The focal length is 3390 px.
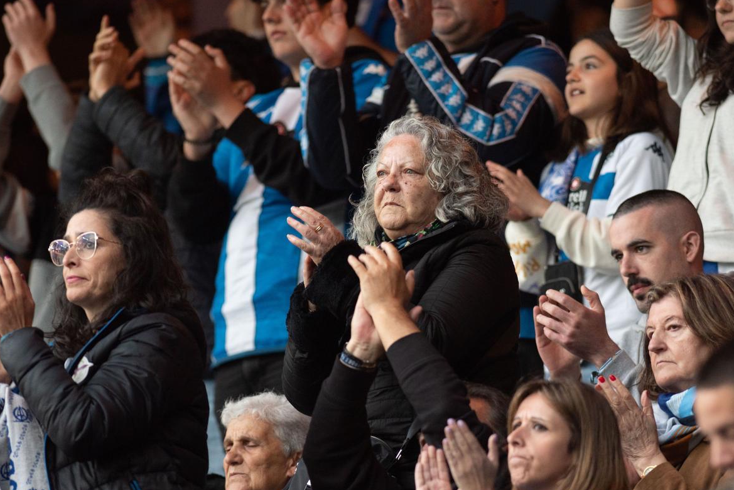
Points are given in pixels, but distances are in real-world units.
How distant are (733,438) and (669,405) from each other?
7.90ft

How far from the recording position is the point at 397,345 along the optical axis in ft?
25.5

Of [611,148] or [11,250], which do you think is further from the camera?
[11,250]

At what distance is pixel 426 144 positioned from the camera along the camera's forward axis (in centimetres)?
896

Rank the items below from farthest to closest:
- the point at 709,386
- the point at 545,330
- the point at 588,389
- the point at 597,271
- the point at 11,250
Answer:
1. the point at 11,250
2. the point at 597,271
3. the point at 545,330
4. the point at 588,389
5. the point at 709,386

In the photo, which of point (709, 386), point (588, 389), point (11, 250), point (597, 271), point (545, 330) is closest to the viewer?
point (709, 386)

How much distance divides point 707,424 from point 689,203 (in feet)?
11.6

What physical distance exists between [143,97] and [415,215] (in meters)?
5.42

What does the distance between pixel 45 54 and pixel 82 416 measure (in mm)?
5847

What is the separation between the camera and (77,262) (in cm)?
867

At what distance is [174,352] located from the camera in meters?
8.35

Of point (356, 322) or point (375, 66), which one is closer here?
point (356, 322)

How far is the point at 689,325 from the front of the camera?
328 inches

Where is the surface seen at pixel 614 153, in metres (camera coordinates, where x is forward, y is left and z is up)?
(11.11, -0.81, 0.30)

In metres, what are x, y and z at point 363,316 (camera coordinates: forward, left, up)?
(8.08, 0.01, -0.17)

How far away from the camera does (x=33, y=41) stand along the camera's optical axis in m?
13.5

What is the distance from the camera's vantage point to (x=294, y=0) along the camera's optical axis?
11.4 metres

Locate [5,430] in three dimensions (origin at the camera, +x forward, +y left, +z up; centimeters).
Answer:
(831, 89, -45)

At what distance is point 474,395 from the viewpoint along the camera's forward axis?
8.43 meters

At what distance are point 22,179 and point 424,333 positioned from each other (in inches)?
265

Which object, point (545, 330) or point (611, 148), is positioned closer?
point (545, 330)

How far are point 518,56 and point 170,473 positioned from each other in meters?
3.62

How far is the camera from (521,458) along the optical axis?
748 cm
